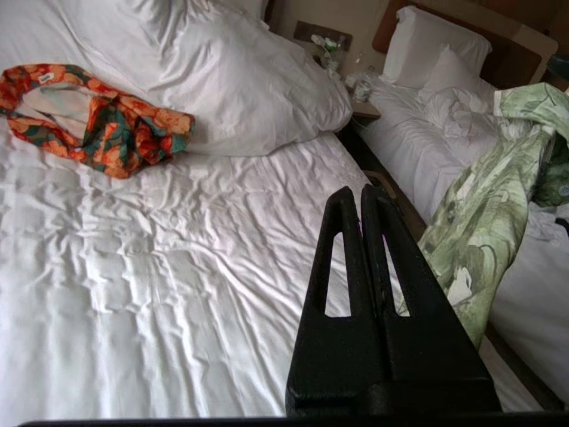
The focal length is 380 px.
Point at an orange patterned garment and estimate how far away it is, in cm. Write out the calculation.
Position in the image: (90, 116)
Endpoints: (72, 159), (105, 82)
Apparent span = sqrt((105 - 72)^2 + (159 - 82)^2) = 84 px
Physical span ≈ 20.3 cm
Depth = focal length * physical span / apparent span = 380 * 20.3 / 84 = 91.8 cm
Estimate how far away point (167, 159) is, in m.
1.009
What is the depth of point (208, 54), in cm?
101.0
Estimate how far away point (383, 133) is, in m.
1.998
